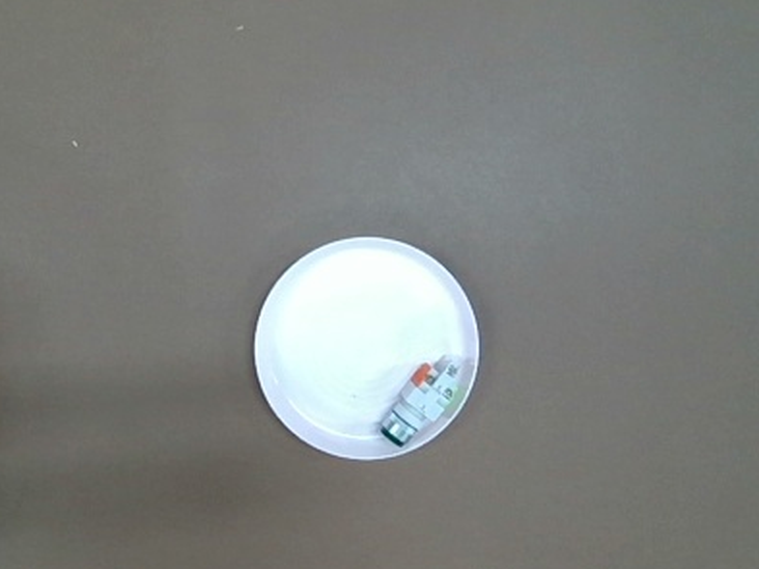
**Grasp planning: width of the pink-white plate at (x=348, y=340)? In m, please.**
Close to 0.184 meters.

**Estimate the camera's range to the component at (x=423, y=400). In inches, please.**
24.2 inches.

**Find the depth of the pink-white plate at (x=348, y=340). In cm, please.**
63.0 centimeters or so.

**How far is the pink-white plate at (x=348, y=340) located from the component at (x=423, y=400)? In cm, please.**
That's roughly 8.0 centimeters.

